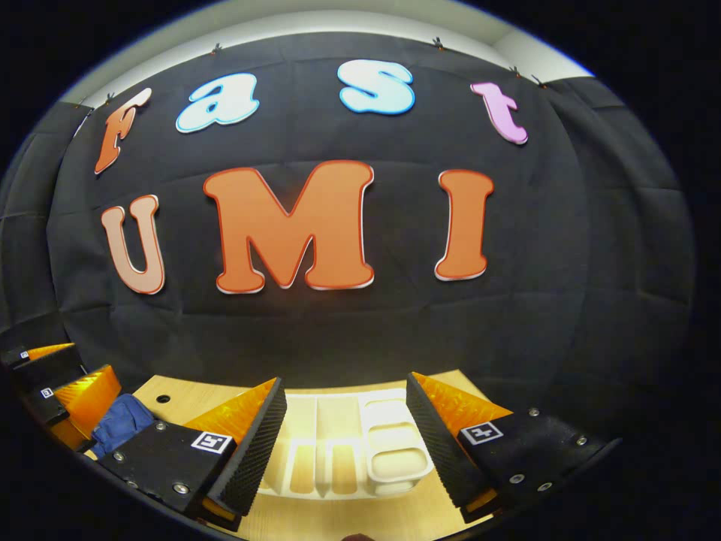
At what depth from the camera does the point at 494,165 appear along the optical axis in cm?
52.7

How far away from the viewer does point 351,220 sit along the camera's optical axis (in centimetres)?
49.2

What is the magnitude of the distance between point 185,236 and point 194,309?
21.3 centimetres

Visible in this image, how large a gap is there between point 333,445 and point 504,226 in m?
0.73

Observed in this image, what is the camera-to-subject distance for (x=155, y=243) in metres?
0.44

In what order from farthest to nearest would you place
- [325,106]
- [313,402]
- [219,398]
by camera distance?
[219,398] > [325,106] > [313,402]

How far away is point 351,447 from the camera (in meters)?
0.39

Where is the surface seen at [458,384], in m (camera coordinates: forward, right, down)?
(0.627, 0.313, 0.392)

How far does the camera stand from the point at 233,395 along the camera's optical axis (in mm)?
554

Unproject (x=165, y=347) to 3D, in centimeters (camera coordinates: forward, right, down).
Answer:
(51.0, -57.3, 26.1)

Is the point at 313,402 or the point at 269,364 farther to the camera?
the point at 269,364

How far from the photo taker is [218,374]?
570 mm

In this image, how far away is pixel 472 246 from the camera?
1.814ft

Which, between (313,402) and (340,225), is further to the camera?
(340,225)

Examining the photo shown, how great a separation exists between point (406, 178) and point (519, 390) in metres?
1.02

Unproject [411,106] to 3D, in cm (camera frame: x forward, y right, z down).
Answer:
(47.4, 14.7, -47.6)

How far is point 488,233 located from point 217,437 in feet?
2.15

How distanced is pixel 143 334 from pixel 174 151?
0.61 metres

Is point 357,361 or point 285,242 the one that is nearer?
point 285,242

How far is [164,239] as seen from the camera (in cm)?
44.3

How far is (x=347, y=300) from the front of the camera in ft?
1.79

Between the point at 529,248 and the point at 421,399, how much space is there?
69.1 cm

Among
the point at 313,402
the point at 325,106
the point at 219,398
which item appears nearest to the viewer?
the point at 313,402
